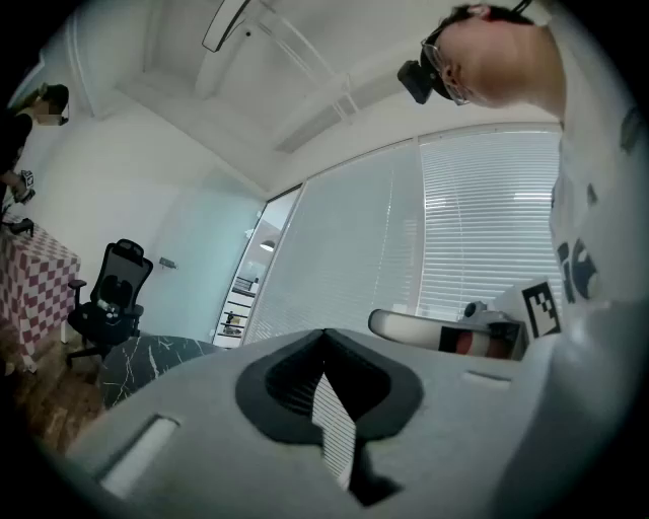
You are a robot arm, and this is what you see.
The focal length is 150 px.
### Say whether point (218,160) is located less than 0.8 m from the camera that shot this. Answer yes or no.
No.

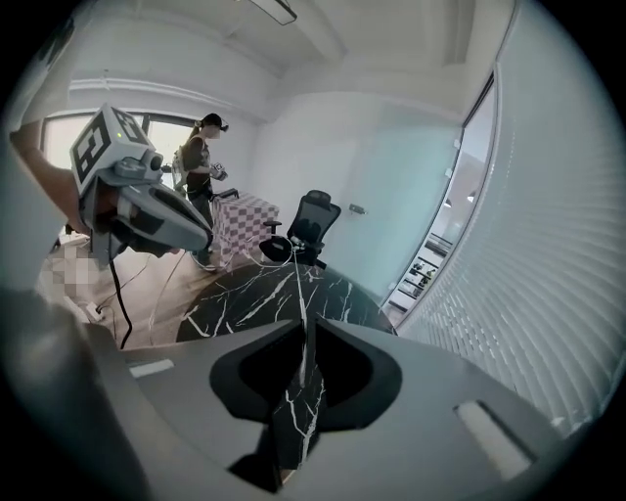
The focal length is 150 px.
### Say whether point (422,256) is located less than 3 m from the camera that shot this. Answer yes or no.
Yes.

